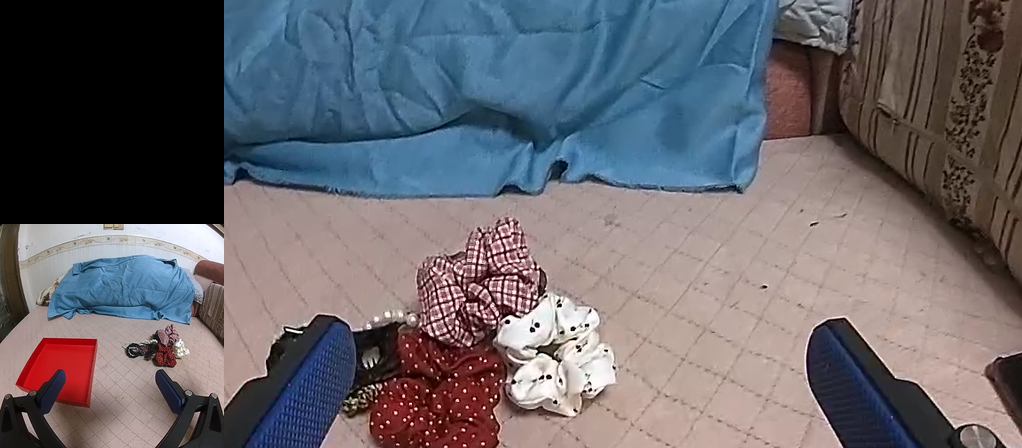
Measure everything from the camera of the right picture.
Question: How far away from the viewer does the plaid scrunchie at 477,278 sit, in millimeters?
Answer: Approximately 354 millimeters.

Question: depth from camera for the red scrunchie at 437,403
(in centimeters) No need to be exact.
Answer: 31 centimeters from the camera.

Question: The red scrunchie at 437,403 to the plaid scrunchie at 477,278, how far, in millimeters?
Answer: 88 millimeters or so.

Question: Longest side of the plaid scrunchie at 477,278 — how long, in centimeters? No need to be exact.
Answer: It comes to about 9 centimeters.

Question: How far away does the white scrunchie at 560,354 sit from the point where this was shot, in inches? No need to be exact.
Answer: It's roughly 14 inches from the lens.

